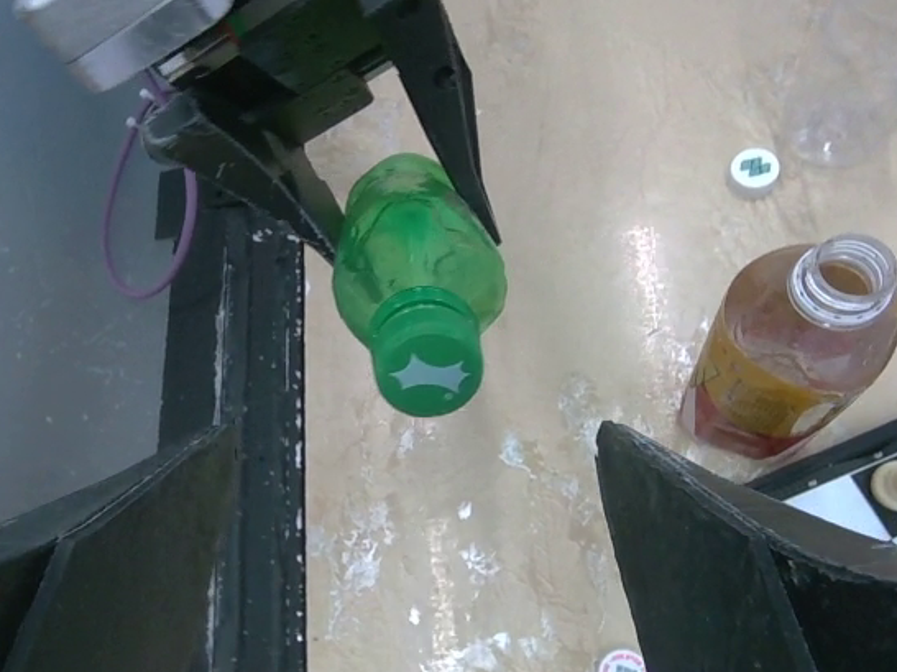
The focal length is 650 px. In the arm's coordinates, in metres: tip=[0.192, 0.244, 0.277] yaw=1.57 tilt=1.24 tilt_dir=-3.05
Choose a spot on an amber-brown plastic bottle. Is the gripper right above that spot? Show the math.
Amber-brown plastic bottle: pixel (805, 331)
Where the gripper would land: (524, 535)
Error right in the picture ≈ 0.121 m
Error up in the picture ≈ 0.055 m
Picture right, in the arm's axes = (cos(yaw), sin(yaw)) = (cos(1.57), sin(1.57)) = (0.001, 1.000)
Picture up, in the arm's axes = (-sin(yaw), cos(yaw)) = (-1.000, 0.001)
Move = error right * picture right + error up * picture up = 0.121 * (0.001, 1.000) + 0.055 * (-1.000, 0.001) = (-0.055, 0.121) m
Target = tip + move = (0.192, 0.244) + (-0.055, 0.121) = (0.137, 0.365) m
Distance to move = sqrt((-0.055)^2 + 0.121^2) = 0.133 m
Lined up (within 0.02 m)? 0.133 >= 0.02, so no
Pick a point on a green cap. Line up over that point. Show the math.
Green cap: pixel (426, 347)
Where the gripper would land: (524, 535)
Error right in the picture ≈ 0.002 m
Error up in the picture ≈ 0.025 m
Picture right, in the arm's axes = (cos(yaw), sin(yaw)) = (cos(1.57), sin(1.57)) = (0.001, 1.000)
Picture up, in the arm's axes = (-sin(yaw), cos(yaw)) = (-1.000, 0.001)
Move = error right * picture right + error up * picture up = 0.002 * (0.001, 1.000) + 0.025 * (-1.000, 0.001) = (-0.025, 0.002) m
Target = tip + move = (0.192, 0.244) + (-0.025, 0.002) = (0.167, 0.246) m
Distance to move = sqrt((-0.025)^2 + 0.002^2) = 0.025 m
Lined up before the move (within 0.02 m)? 0.025 >= 0.02, so no
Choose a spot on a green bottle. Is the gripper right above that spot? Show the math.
Green bottle: pixel (418, 273)
Where the gripper would land: (524, 535)
Error right in the picture ≈ -0.005 m
Error up in the picture ≈ 0.056 m
Picture right, in the arm's axes = (cos(yaw), sin(yaw)) = (cos(1.57), sin(1.57)) = (0.001, 1.000)
Picture up, in the arm's axes = (-sin(yaw), cos(yaw)) = (-1.000, 0.001)
Move = error right * picture right + error up * picture up = -0.005 * (0.001, 1.000) + 0.056 * (-1.000, 0.001) = (-0.056, -0.005) m
Target = tip + move = (0.192, 0.244) + (-0.056, -0.005) = (0.136, 0.239) m
Distance to move = sqrt((-0.056)^2 + (-0.005)^2) = 0.056 m
Lined up (within 0.02 m)? 0.056 >= 0.02, so no
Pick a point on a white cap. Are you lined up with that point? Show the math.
White cap: pixel (754, 171)
Where the gripper would land: (524, 535)
Error right in the picture ≈ 0.161 m
Error up in the picture ≈ 0.218 m
Picture right, in the arm's axes = (cos(yaw), sin(yaw)) = (cos(1.57), sin(1.57)) = (0.001, 1.000)
Picture up, in the arm's axes = (-sin(yaw), cos(yaw)) = (-1.000, 0.001)
Move = error right * picture right + error up * picture up = 0.161 * (0.001, 1.000) + 0.218 * (-1.000, 0.001) = (-0.218, 0.161) m
Target = tip + move = (0.192, 0.244) + (-0.218, 0.161) = (-0.026, 0.405) m
Distance to move = sqrt((-0.218)^2 + 0.161^2) = 0.271 m
Lined up (within 0.02 m)? 0.271 >= 0.02, so no
